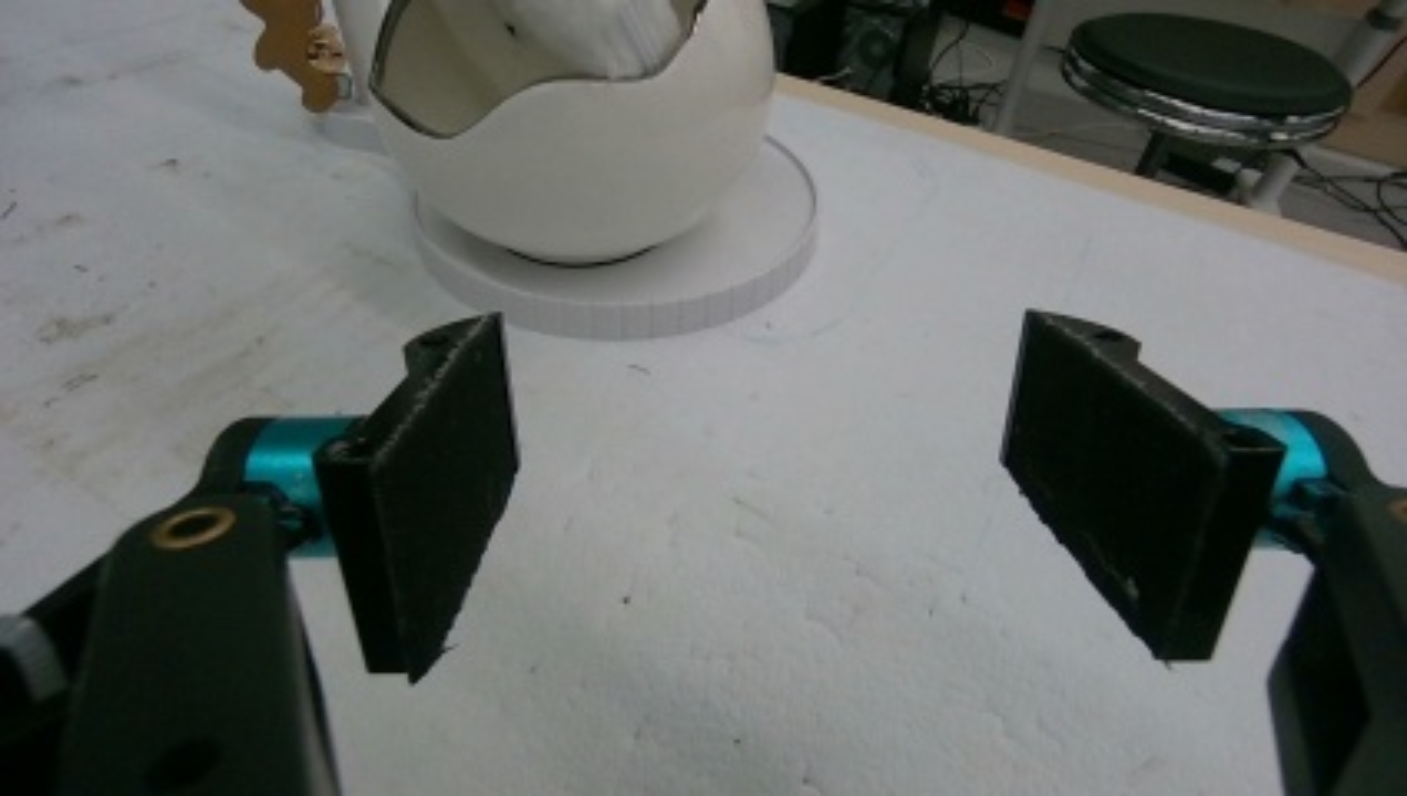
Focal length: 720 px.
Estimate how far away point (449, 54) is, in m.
0.267
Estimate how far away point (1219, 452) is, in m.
0.073
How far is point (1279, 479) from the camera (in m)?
0.080
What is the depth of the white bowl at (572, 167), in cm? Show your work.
True size ~ 11.8 cm
Edge pixels: (383, 132), (761, 132)
Size in pixels = 761 - 383 = 378 px
Depth = focal length * true size / size in pixels = 720 * 11.8 / 378 = 22.5 cm
